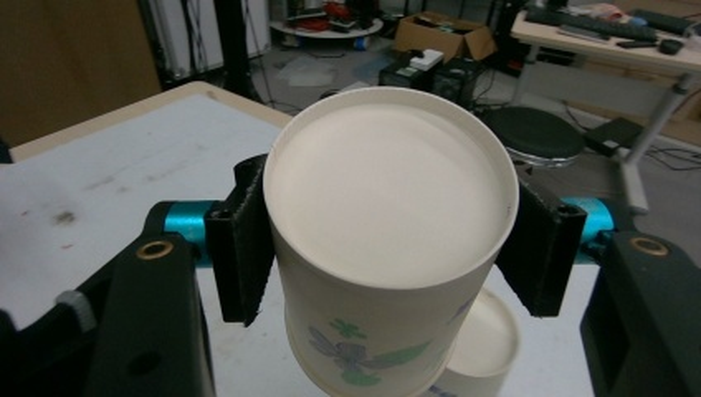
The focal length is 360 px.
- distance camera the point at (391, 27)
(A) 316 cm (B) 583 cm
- A
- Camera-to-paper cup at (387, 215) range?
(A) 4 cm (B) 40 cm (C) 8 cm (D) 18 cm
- C
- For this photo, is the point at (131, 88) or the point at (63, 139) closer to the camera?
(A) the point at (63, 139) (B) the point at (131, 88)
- A
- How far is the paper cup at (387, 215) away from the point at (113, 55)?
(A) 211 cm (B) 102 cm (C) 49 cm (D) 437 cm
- A
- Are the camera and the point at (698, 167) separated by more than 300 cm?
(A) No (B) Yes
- A
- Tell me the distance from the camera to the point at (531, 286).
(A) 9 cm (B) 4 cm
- A
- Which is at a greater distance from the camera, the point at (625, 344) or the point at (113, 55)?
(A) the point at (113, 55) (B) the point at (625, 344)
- A
